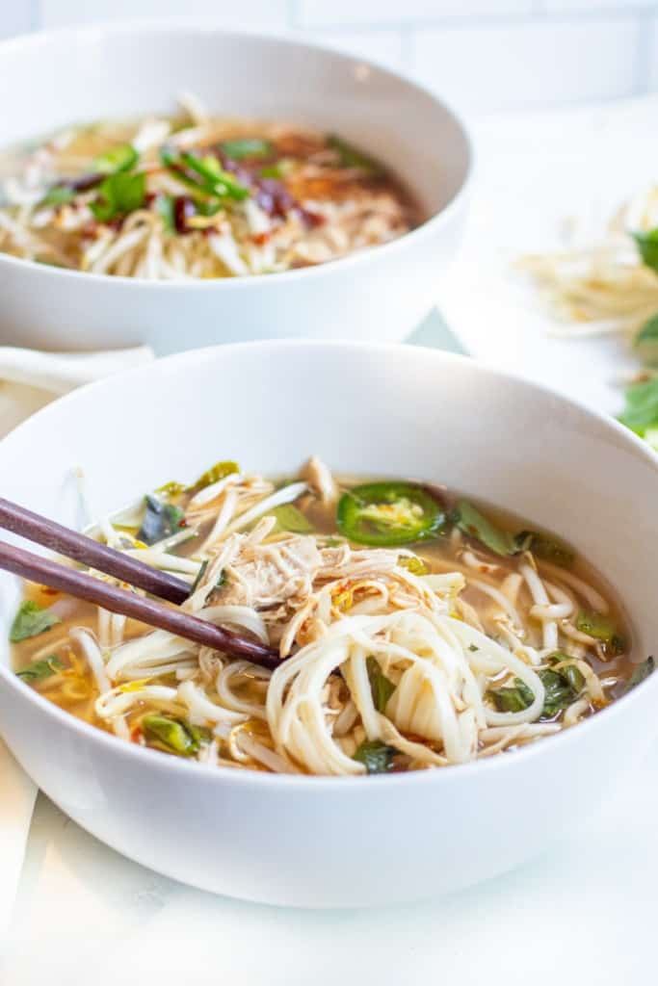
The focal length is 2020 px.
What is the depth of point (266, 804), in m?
0.421
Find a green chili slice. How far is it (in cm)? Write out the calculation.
Location: (389, 514)
Endpoints: (337, 512), (445, 515)
Apparent size = √((445 − 337)² + (515 − 512)²) = 108 px
Real size ≈ 3.0 cm
Distance from the camera = focal length × real size ÷ apparent size = 2020 × 3.0 ÷ 108 = 56.1 cm
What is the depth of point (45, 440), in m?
0.532
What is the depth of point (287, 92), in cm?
79.1
